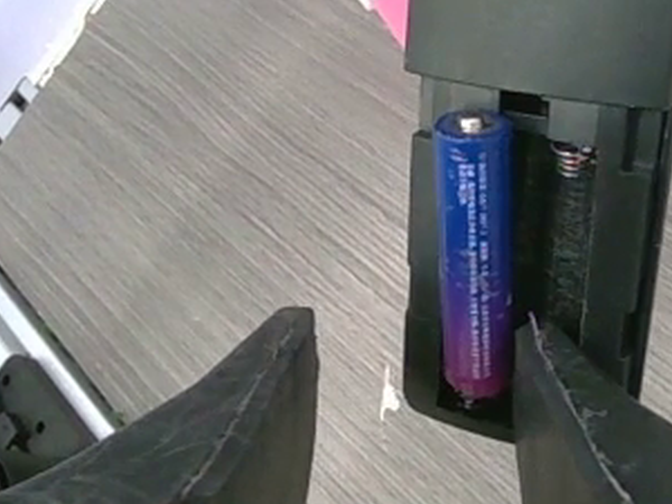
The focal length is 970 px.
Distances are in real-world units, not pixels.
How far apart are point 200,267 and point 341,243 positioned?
0.082m

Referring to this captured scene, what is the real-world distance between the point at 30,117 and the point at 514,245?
521mm

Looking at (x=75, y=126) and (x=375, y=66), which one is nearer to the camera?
(x=375, y=66)

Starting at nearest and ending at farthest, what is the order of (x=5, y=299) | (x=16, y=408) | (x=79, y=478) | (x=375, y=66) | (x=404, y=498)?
(x=79, y=478) → (x=404, y=498) → (x=375, y=66) → (x=16, y=408) → (x=5, y=299)

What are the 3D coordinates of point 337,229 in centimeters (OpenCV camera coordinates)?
(0.1, -1.1, 45.2)

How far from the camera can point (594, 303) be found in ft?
0.408

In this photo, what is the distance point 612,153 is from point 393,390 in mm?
302

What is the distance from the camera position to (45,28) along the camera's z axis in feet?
2.139

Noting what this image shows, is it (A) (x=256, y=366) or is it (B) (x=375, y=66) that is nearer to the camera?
(A) (x=256, y=366)

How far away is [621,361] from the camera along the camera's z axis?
0.127 m

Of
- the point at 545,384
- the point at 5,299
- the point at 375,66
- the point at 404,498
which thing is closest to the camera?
the point at 545,384

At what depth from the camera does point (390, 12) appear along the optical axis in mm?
402

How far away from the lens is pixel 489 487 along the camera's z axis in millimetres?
377

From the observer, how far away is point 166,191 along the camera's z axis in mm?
519

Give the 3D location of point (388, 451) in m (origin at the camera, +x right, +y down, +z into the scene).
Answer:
(0.023, 0.083, 0.405)

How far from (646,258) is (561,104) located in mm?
23

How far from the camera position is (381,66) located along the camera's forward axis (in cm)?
46.5

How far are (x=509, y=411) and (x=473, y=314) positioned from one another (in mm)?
17

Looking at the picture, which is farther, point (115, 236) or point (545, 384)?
point (115, 236)

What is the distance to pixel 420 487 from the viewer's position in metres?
0.392

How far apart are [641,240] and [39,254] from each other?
18.98 inches

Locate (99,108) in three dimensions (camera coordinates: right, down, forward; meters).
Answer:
(-0.134, -0.082, 0.569)

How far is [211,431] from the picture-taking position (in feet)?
0.324
